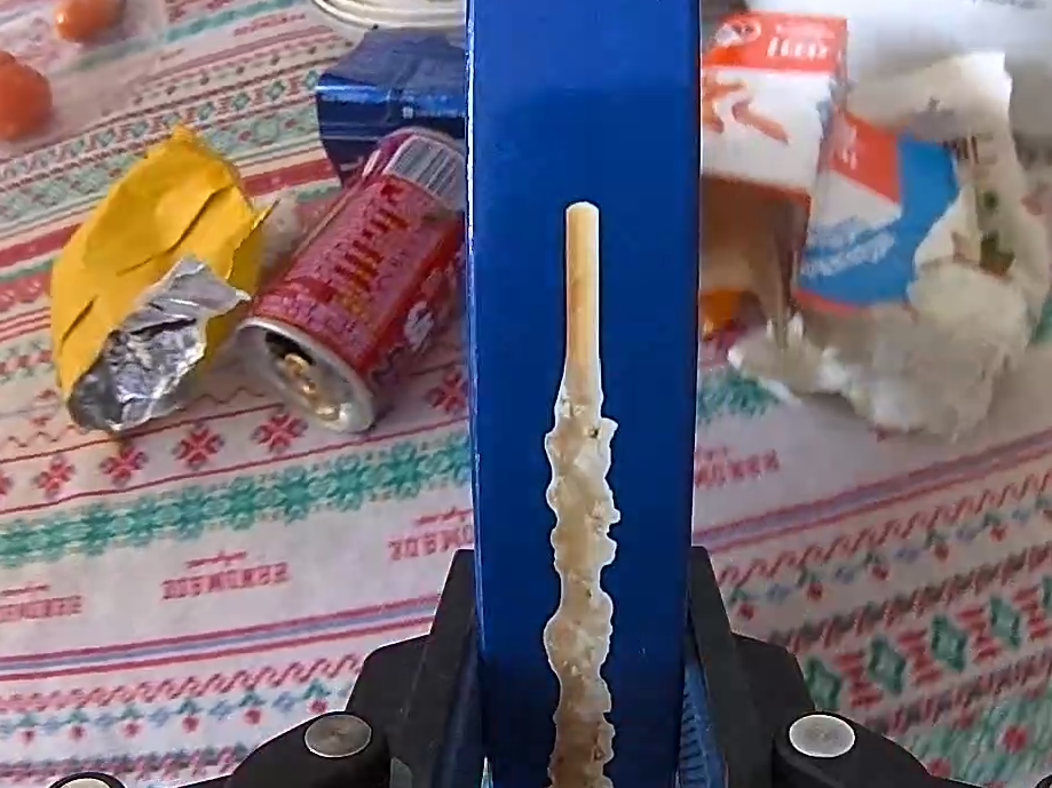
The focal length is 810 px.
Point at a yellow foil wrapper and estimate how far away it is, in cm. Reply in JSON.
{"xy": [149, 269], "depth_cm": 21.6}
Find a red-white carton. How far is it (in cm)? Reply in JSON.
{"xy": [770, 101], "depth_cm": 21.6}
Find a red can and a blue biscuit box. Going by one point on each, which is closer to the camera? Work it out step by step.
Red can: pixel (355, 305), depth ≈ 21.9 cm
Blue biscuit box: pixel (586, 259), depth ≈ 8.0 cm
Compare the depths: 8.0 < 21.9
Closer to the camera: blue biscuit box
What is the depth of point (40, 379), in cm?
26.0
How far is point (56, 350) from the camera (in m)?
0.209
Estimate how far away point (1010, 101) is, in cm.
24.1
